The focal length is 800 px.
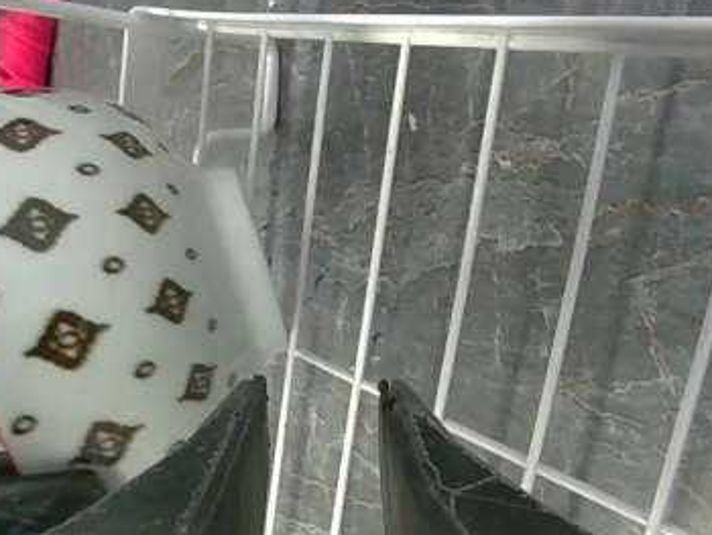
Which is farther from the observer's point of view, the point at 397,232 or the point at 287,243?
the point at 287,243

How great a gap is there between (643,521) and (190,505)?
0.143 meters

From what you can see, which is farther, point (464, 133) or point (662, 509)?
point (464, 133)

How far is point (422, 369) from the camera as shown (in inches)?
9.47

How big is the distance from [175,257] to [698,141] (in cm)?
11.6

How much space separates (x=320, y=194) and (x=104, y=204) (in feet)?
0.392

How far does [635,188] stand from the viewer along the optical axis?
18.9 cm

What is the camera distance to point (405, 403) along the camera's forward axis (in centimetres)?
12.6

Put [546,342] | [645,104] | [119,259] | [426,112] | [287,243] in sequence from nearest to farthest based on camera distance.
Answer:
[119,259]
[645,104]
[546,342]
[426,112]
[287,243]

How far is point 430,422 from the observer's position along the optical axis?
0.117 m

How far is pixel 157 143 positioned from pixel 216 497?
0.111 metres

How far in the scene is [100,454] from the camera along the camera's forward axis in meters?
0.149

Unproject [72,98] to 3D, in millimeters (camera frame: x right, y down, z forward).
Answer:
(-62, -37, 175)

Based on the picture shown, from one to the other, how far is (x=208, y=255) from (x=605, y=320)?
0.321 ft

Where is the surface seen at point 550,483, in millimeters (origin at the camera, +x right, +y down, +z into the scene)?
(52, 58, 210)

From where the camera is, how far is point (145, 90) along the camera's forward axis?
262 mm

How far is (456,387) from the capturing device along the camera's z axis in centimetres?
23.1

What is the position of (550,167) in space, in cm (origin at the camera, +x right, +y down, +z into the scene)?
(4.9, -2.5, 20.5)

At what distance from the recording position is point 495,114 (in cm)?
21.4

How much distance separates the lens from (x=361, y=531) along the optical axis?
26.5 centimetres

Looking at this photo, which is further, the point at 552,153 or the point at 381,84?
the point at 381,84

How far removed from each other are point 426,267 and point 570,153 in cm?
5.6

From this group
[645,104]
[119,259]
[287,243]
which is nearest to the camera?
[119,259]
